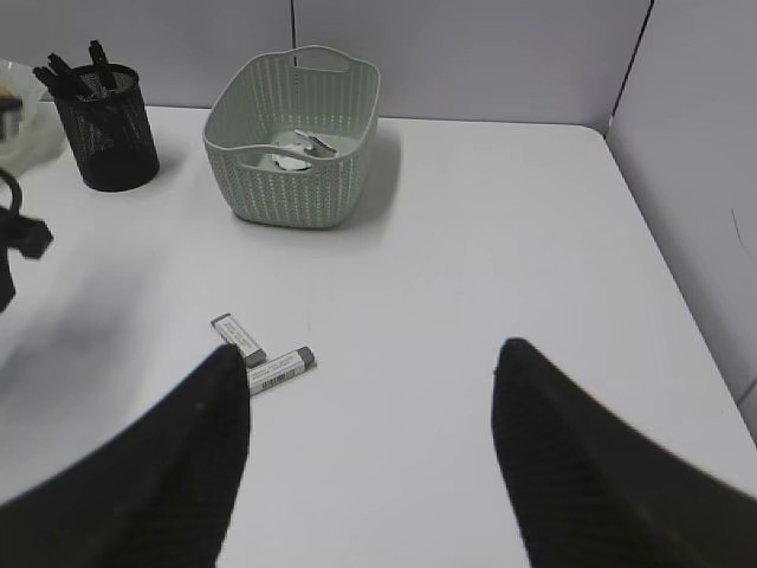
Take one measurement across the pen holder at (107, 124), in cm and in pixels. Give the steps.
True size ≈ 12.4 cm
Edge pixels: (90, 66), (120, 191)
Apparent size = √((120 - 90)² + (191 - 66)²) = 129 px
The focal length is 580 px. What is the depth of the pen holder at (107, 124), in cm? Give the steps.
Depth = focal length × true size / apparent size = 580 × 12.4 / 129 = 55.8 cm
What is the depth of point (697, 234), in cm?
52.4
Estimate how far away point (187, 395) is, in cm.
9.5
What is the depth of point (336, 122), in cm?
67.6
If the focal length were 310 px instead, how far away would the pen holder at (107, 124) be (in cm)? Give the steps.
Depth = focal length × true size / apparent size = 310 × 12.4 / 129 = 29.8 cm
